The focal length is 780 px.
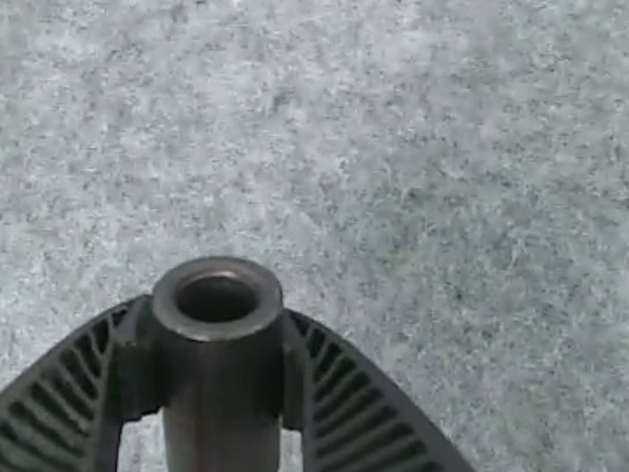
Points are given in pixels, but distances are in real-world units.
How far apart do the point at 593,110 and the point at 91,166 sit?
157 millimetres

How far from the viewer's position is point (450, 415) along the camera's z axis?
22.2 centimetres

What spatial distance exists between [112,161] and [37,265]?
0.132 feet

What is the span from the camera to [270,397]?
4.90 inches

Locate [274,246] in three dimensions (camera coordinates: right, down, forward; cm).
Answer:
(-1.2, 0.3, 23.7)

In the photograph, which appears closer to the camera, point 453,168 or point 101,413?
point 101,413

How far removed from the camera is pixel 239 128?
0.817ft

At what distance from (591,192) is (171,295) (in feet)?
0.516

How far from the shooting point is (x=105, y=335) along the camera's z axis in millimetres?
121

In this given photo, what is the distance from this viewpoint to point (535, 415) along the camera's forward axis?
221mm

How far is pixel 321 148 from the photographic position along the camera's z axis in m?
0.246

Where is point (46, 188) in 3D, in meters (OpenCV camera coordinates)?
(-0.086, -0.015, 0.246)

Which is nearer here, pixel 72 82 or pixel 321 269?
pixel 321 269

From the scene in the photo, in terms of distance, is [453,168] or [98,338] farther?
[453,168]

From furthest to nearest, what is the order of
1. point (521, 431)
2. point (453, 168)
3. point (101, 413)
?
1. point (453, 168)
2. point (521, 431)
3. point (101, 413)

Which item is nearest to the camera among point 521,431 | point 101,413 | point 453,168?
point 101,413

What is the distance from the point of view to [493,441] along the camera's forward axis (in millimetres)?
219

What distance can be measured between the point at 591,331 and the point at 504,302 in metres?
0.024

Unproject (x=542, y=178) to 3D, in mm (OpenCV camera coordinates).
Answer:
(68, -17, 240)

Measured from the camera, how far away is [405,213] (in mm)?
239

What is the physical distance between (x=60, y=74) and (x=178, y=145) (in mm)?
50

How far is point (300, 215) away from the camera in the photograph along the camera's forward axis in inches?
9.44

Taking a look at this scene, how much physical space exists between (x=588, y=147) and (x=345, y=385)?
15.9 centimetres
